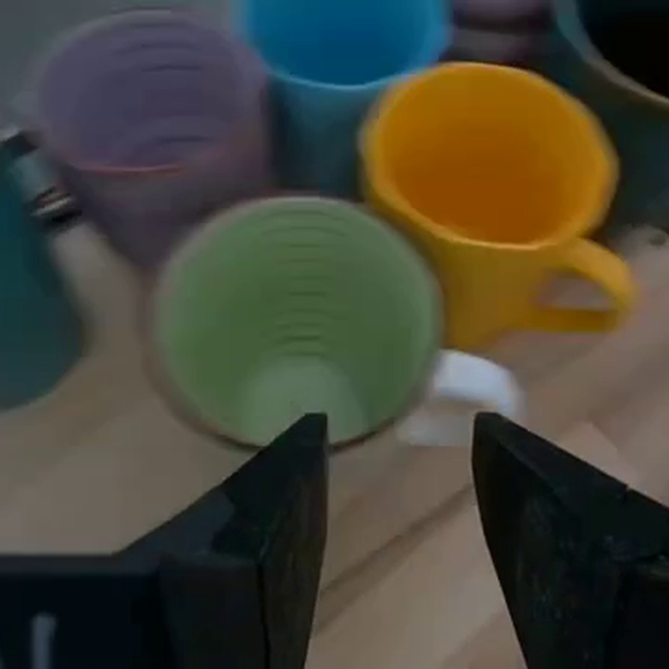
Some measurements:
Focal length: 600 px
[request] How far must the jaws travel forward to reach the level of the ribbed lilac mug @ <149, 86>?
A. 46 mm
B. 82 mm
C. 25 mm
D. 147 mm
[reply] D.
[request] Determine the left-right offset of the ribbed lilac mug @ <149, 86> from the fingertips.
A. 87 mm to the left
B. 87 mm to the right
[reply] A.
